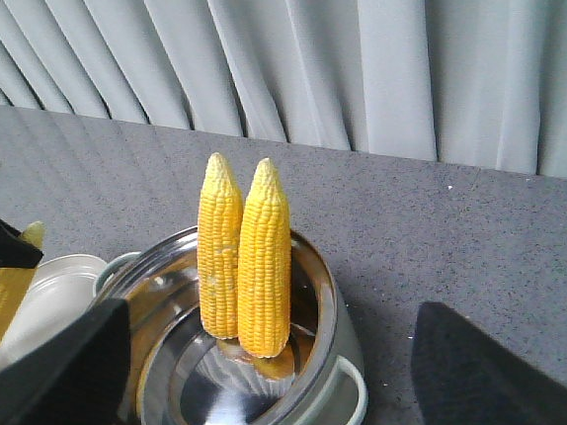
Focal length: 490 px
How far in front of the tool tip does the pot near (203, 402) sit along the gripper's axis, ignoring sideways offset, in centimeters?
27.2 cm
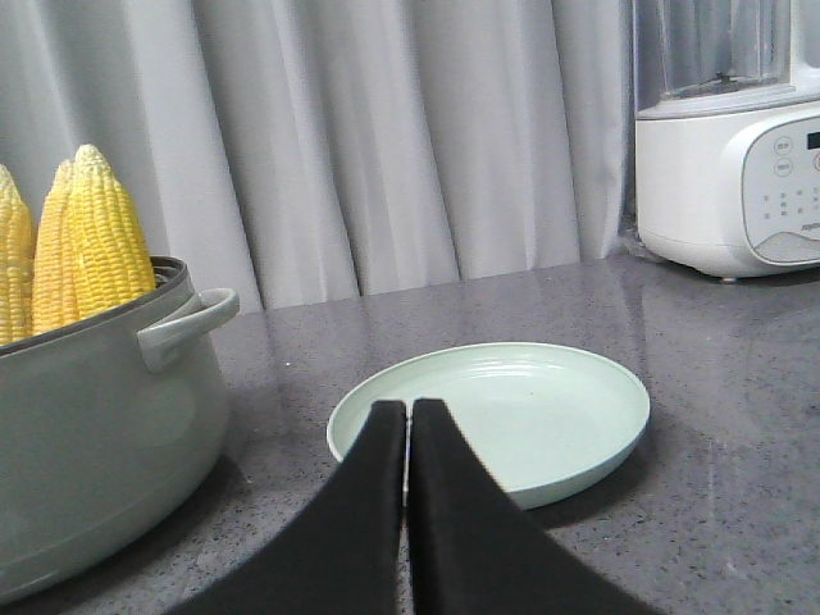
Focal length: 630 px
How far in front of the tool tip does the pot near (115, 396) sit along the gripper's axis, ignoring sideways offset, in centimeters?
18.3 cm
